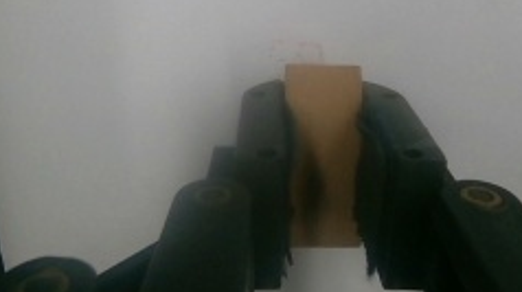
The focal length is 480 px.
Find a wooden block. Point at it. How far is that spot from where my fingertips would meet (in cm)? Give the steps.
Where the fingertips would meet: pixel (317, 137), depth: about 11.2 cm
Wooden block: pixel (321, 86), depth: about 9.3 cm
Forward = object depth - fingertip depth = 9.3 - 11.2 = -1.9 cm
Right of the fingertips: about -0.1 cm
Down from the fingertips: about -1.1 cm
Total distance = sqrt(forward^2 + right^2 + down^2) = sqrt((-1.9)^2 + (-0.1)^2 + (-1.1)^2) = 2.2 cm
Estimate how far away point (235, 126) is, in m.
0.115
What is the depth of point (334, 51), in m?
0.117
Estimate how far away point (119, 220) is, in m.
0.113
